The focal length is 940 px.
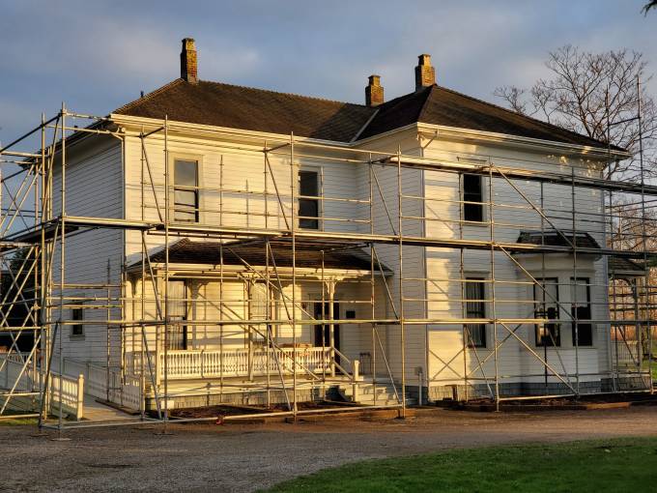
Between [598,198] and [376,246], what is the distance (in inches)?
303

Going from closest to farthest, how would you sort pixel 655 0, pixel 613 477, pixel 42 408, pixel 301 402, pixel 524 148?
pixel 613 477, pixel 655 0, pixel 42 408, pixel 301 402, pixel 524 148

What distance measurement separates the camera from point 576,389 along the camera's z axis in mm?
27047

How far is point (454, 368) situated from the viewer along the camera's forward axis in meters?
26.6

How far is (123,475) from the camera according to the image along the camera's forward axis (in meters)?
13.1

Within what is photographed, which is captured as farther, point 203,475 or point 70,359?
point 70,359

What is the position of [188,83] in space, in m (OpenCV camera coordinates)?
(-4.27, -4.98, 28.77)

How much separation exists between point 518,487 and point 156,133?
16.1m

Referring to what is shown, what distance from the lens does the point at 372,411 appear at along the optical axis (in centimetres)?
2205

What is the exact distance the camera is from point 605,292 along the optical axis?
29234 mm

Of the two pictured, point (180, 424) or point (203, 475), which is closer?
point (203, 475)

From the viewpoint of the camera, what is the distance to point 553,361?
27.3 m

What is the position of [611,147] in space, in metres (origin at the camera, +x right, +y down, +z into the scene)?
(8.98, -3.15, 29.84)

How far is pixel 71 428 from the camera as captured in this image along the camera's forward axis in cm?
1875

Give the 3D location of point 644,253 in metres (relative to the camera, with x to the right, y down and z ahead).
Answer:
(9.29, 0.21, 27.59)

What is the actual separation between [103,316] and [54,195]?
5855 mm

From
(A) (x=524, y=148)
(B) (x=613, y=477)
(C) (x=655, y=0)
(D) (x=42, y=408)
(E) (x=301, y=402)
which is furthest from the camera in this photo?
(A) (x=524, y=148)

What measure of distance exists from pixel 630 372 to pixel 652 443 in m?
14.7

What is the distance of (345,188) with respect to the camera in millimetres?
28438

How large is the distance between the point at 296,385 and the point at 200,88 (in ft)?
35.1

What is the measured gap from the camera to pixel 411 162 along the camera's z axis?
24.2 metres

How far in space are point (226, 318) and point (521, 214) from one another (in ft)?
31.1

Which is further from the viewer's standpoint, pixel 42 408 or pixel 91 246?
pixel 91 246
